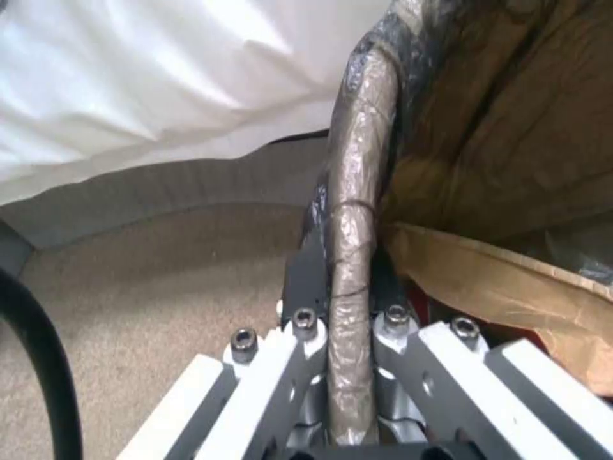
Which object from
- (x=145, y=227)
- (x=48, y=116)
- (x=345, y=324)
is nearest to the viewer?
(x=345, y=324)

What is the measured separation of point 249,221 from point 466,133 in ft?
1.590

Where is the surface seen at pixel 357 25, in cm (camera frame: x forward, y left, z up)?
(28.5, -4.8, 14.1)

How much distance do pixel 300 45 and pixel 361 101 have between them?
0.198 metres

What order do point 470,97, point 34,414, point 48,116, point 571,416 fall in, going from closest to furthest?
point 571,416
point 470,97
point 48,116
point 34,414

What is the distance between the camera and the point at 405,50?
0.126m

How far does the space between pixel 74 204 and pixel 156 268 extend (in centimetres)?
17.5

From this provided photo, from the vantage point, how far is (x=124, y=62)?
278 mm

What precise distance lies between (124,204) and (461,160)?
1.982 ft

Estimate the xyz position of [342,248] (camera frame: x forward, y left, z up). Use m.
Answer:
(0.108, -0.013, -0.004)

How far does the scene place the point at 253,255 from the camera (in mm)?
592

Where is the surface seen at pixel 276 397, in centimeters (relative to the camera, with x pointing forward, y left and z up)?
(7.7, 0.7, -3.1)

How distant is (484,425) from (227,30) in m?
0.279

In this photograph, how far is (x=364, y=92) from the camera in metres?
0.118

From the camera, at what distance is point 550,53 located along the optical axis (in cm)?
15.7

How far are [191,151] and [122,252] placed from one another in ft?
0.991

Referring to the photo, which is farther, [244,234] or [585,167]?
[244,234]

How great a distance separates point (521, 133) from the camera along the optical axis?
0.183m

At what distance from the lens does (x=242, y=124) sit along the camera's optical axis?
0.370 m

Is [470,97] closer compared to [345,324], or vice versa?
[345,324]

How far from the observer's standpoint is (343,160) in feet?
0.380

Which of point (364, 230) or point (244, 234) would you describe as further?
point (244, 234)

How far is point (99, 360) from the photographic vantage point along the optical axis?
0.503m
